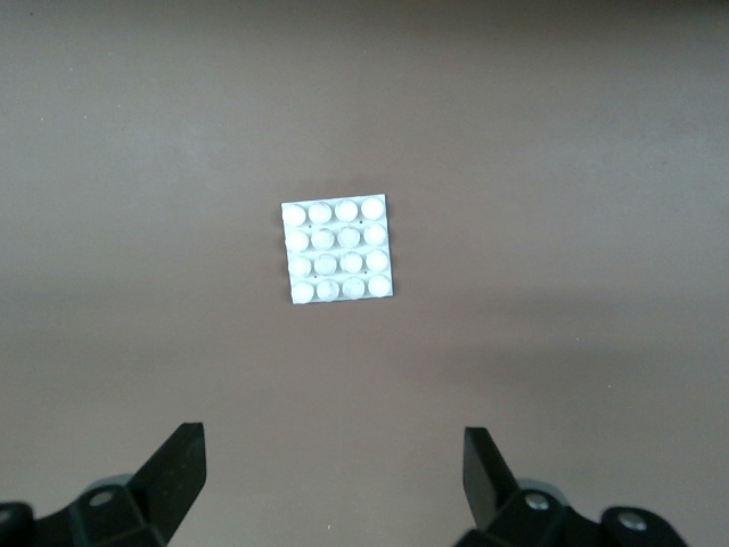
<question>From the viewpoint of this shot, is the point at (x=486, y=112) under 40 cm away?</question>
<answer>No.</answer>
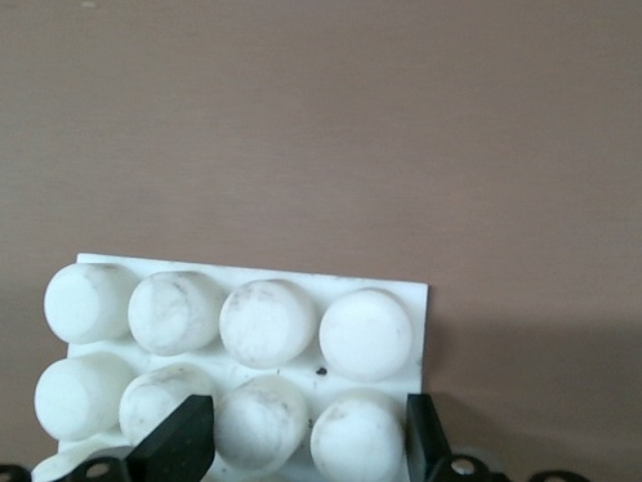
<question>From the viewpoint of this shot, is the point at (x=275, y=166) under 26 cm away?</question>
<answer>Yes.</answer>
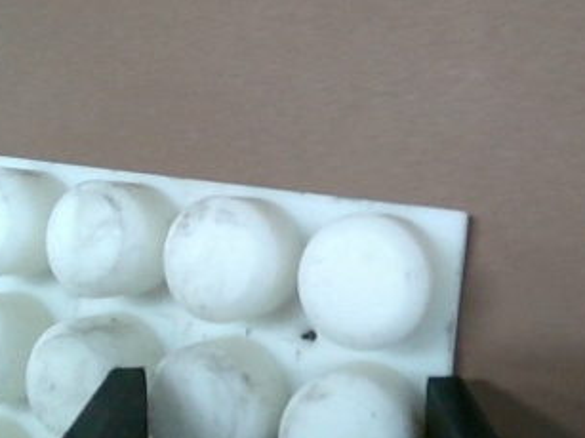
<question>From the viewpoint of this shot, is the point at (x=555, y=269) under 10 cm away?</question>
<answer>No.</answer>
